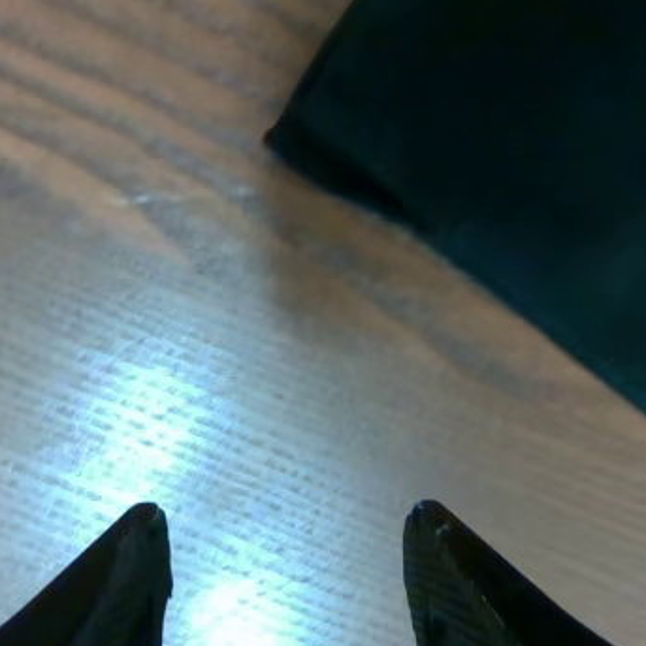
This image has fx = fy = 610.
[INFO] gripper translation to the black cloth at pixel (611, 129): right 82mm, then up 48mm, then forward 87mm
